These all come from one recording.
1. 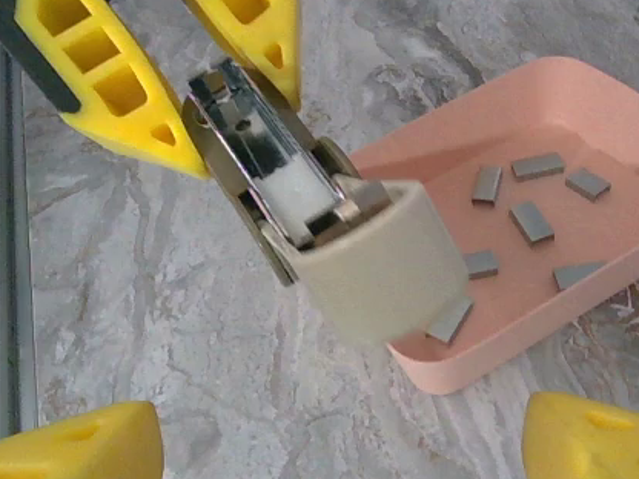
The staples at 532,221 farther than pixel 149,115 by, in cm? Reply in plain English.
About 15.9 cm.
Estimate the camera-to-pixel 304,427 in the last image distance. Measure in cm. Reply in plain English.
It's about 28.0 cm away.
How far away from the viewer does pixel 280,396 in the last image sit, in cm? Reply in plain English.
29.2 cm or so.
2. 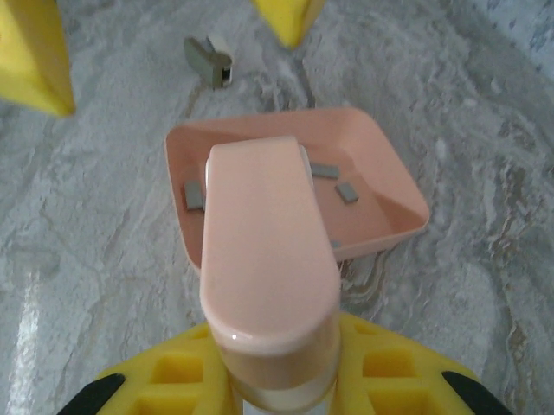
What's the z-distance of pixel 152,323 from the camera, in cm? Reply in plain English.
Looks like 21.9 cm.
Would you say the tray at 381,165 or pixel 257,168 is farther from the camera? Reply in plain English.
The tray at 381,165, it's more distant.
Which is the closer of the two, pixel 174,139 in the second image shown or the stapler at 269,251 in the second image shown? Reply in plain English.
The stapler at 269,251 in the second image shown, I think.
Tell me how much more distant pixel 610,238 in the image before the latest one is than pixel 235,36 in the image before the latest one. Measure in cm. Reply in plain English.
Pixel 610,238 in the image before the latest one is farther by 14.7 cm.
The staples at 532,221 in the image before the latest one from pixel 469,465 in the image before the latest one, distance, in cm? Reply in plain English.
About 12.8 cm apart.
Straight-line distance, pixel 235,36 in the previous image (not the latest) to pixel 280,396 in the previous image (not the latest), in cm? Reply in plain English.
~19.1 cm
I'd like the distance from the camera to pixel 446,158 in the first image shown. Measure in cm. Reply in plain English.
Somewhere near 34.7 cm.
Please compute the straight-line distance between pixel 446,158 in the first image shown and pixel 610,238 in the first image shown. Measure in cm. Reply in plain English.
That's roughly 10.0 cm.
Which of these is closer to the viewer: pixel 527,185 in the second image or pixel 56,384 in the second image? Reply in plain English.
Pixel 56,384 in the second image, I think.
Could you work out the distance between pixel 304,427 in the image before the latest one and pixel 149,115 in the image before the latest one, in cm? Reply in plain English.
17.8 cm or so.
